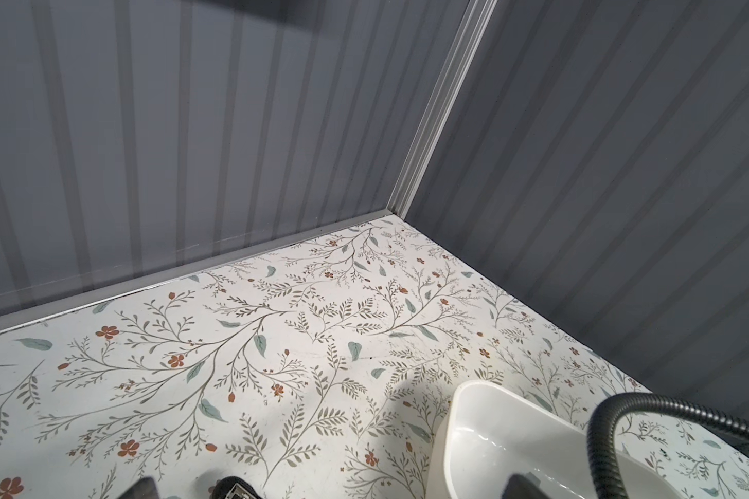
[request] OK, so which way does the white bowl @ [499, 437] need to be slid to line up with the gripper, left or right in this view?
[reply] left
[request] Looking at the frame, which way is the grey strip @ [56, 129] from the white bowl @ [499, 437], up or down?
[reply] up
[request] Does a leftward translation of the gripper move it toward the grey strip @ [56, 129]?
[reply] yes
[request] fingertips past the white bowl @ [499, 437] after moving the gripper 52 cm forward?
[reply] yes
